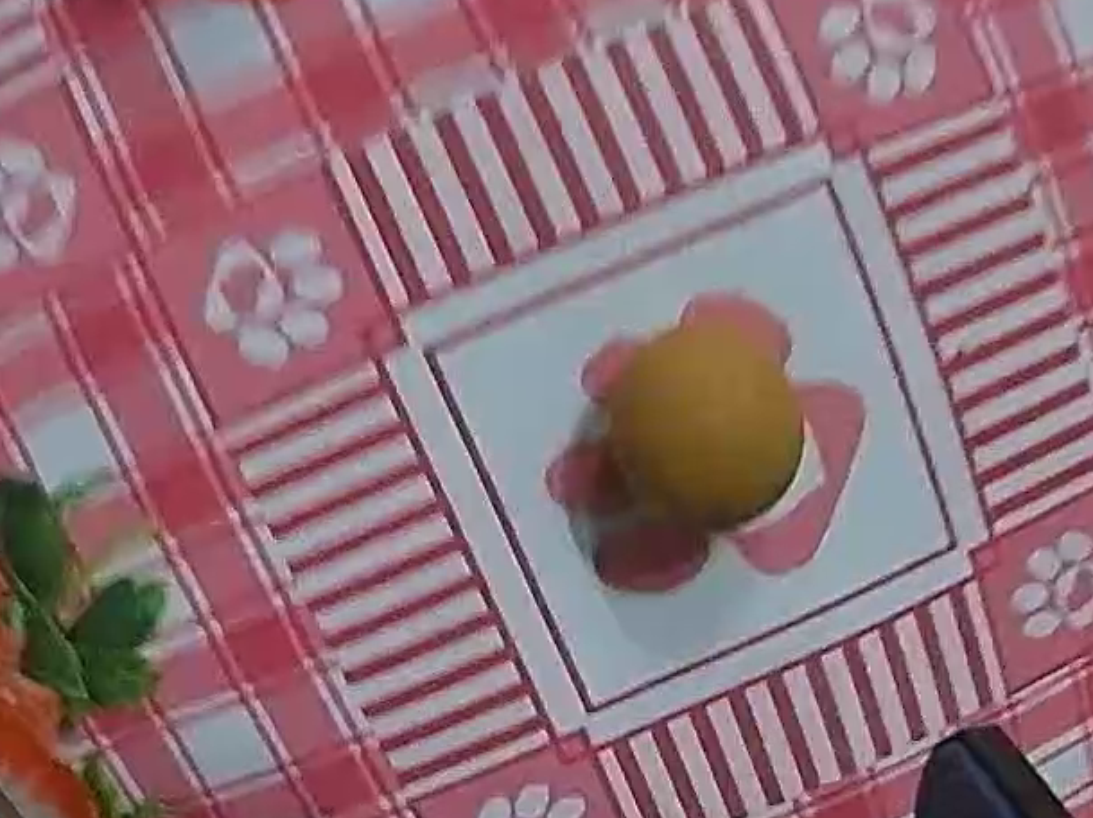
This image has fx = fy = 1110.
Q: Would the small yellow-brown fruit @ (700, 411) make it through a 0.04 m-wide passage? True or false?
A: true
